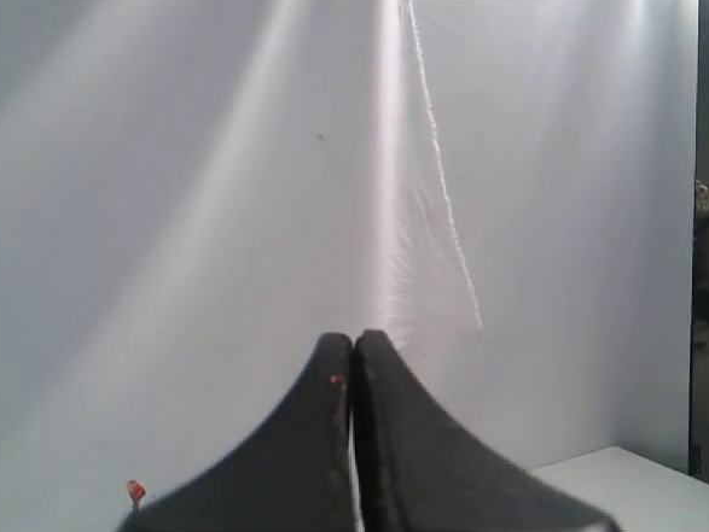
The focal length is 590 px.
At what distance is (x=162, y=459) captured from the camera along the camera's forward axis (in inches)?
23.15

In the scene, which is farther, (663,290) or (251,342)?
(663,290)

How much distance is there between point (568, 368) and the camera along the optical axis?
0.887 meters

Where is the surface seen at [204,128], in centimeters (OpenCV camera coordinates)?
(-15.1, -13.8, 59.1)

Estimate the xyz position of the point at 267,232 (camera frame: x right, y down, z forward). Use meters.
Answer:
(-0.093, -0.036, 0.631)

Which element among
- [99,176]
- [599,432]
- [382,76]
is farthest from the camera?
[599,432]

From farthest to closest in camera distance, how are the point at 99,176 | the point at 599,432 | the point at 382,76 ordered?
the point at 599,432 > the point at 382,76 > the point at 99,176

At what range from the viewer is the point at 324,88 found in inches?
25.64

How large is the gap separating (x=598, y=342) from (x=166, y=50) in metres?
0.722

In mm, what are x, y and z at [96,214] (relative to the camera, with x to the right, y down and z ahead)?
(-238, -48, 545)

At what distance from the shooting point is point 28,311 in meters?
0.517

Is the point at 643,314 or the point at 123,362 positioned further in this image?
the point at 643,314

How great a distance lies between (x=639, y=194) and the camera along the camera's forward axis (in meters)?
0.912

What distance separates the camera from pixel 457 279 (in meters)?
0.768

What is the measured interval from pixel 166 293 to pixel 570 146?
0.593 meters

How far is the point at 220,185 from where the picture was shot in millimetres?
603

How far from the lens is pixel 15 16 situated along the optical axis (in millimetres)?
505

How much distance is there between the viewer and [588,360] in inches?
35.64

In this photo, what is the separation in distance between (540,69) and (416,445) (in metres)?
0.828

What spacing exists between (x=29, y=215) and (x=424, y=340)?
18.03 inches

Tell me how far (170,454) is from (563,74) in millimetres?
697

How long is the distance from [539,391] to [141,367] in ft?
1.822

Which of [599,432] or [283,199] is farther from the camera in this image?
[599,432]
